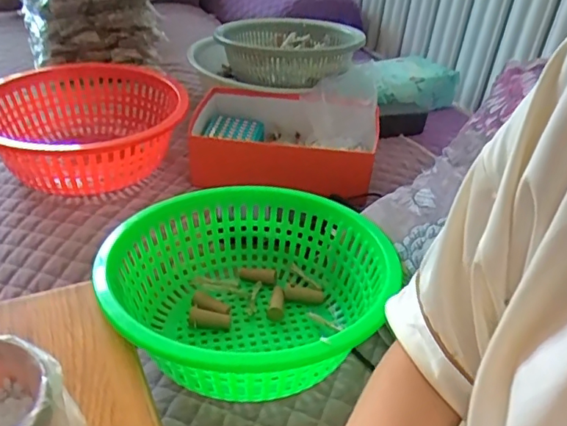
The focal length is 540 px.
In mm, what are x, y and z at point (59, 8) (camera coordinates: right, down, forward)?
(-459, -418, 1098)

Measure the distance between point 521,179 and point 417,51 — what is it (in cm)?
131.0

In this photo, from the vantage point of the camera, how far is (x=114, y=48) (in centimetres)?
120.8

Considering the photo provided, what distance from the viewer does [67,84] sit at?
3.261ft

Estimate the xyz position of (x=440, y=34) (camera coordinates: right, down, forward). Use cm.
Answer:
(41.1, -46.6, 140.6)

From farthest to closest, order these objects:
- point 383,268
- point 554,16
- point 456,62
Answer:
1. point 456,62
2. point 554,16
3. point 383,268

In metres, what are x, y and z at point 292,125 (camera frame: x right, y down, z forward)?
(0.017, -0.162, 1.000)

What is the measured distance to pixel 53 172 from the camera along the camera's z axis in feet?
2.545

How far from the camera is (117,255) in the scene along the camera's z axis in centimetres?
60.8

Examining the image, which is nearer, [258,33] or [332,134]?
[332,134]

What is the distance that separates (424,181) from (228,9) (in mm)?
1392

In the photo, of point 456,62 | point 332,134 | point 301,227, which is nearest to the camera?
point 301,227

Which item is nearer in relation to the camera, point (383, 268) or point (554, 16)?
point (383, 268)

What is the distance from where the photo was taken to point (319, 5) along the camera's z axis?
1620mm

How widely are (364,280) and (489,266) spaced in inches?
13.68

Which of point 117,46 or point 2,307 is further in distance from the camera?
point 117,46

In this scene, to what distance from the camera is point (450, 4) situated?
1.369 metres

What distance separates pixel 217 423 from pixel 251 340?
0.114 m

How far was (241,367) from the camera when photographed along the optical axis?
0.465m

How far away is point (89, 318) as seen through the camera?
53.2cm

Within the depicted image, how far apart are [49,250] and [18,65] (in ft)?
2.580

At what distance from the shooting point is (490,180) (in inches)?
12.64

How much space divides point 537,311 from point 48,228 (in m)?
0.678
